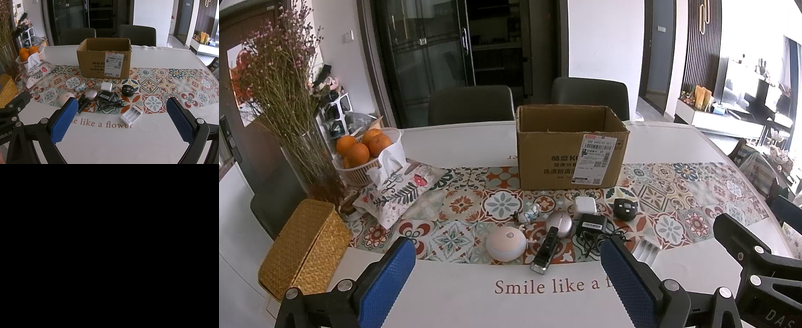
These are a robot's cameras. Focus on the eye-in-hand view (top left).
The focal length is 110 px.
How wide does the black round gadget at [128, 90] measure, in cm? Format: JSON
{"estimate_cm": 5.4}
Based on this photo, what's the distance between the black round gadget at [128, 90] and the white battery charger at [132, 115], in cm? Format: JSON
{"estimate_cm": 10.6}
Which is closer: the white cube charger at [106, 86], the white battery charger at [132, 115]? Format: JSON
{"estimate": "white battery charger"}
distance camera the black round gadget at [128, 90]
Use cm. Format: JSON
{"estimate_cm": 43.1}
